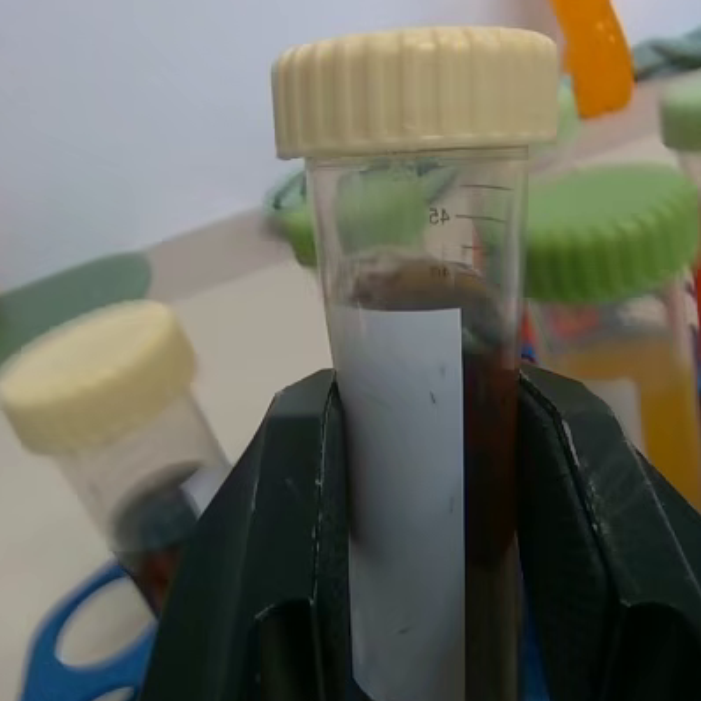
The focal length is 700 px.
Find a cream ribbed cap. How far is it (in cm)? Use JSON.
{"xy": [432, 87], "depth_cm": 7.1}
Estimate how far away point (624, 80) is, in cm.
60.7
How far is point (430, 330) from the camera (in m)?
0.08
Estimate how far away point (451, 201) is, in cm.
7.6
